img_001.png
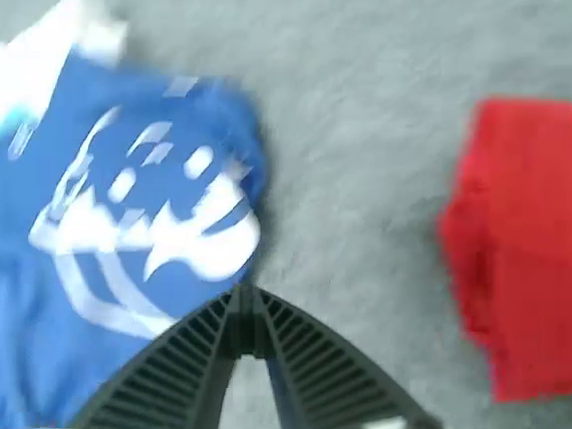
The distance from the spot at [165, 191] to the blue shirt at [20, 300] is 9.6 centimetres.
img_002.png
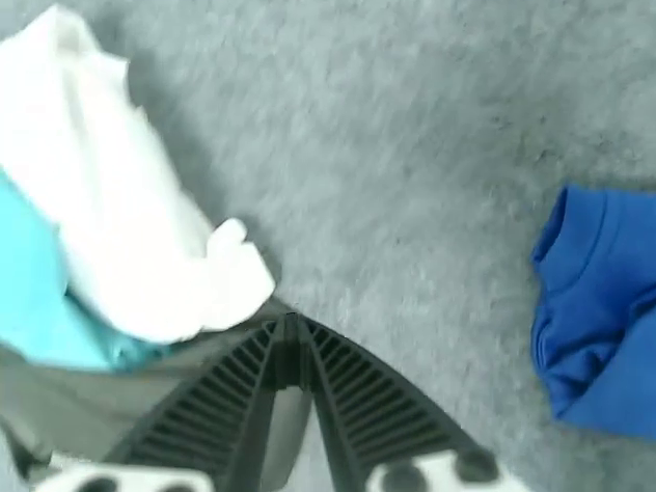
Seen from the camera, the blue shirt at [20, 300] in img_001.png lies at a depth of 24.2 centimetres.
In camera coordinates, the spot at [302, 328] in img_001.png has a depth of 10.9 centimetres.
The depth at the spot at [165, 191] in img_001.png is 25.5 centimetres.
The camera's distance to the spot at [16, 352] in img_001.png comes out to 24.2 centimetres.
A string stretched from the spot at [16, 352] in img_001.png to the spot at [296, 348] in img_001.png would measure 20.9 centimetres.
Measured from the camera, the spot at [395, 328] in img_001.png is 26.2 centimetres away.
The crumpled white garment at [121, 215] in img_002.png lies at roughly 22.9 centimetres from the camera.
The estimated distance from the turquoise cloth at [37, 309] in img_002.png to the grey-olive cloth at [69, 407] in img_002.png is 4.8 centimetres.
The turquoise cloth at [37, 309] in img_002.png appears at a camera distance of 21.9 centimetres.
